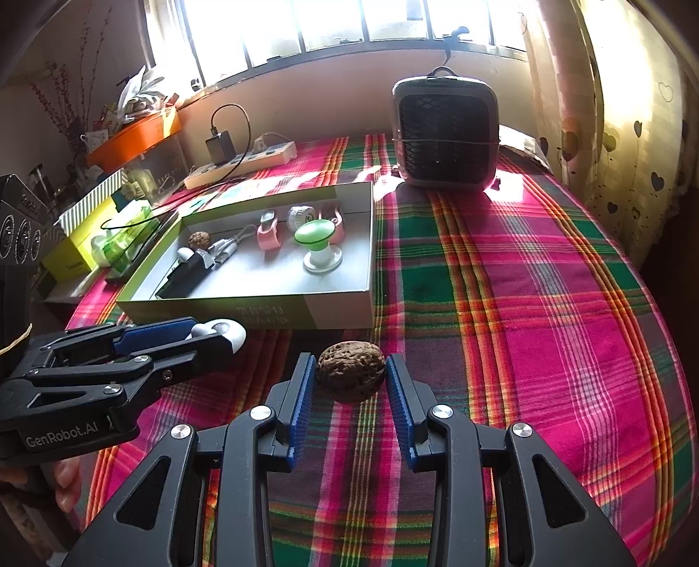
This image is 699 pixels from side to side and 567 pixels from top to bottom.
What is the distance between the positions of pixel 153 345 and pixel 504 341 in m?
0.22

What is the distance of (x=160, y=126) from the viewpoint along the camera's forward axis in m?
0.45

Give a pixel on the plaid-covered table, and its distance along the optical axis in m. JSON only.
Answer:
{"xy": [547, 306], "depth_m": 0.158}

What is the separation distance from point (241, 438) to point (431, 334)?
0.13m

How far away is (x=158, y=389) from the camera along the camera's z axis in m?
0.09

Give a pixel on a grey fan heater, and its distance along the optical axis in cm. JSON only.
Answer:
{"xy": [446, 131], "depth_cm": 23.2}

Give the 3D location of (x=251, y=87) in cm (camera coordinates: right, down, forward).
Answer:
(-23.0, -46.7, 48.4)

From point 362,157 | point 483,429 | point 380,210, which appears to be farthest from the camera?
point 362,157

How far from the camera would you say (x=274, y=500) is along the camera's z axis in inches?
4.04

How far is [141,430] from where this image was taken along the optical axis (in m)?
0.13

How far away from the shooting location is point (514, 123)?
0.45 meters

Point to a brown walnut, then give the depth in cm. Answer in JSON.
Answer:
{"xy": [351, 376], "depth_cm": 10.6}

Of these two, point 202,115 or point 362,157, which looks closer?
point 362,157

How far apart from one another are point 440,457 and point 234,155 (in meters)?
0.61

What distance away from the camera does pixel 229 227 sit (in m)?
0.29

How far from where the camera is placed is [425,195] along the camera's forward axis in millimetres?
284

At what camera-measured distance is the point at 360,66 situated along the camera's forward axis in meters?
0.44

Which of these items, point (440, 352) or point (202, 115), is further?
point (202, 115)

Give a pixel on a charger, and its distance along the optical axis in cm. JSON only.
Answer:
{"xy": [219, 148], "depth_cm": 45.2}

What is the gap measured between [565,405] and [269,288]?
230 millimetres

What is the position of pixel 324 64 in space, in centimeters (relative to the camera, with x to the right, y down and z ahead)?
(-5.2, -47.8, 44.1)

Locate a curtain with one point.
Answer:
(635,109)
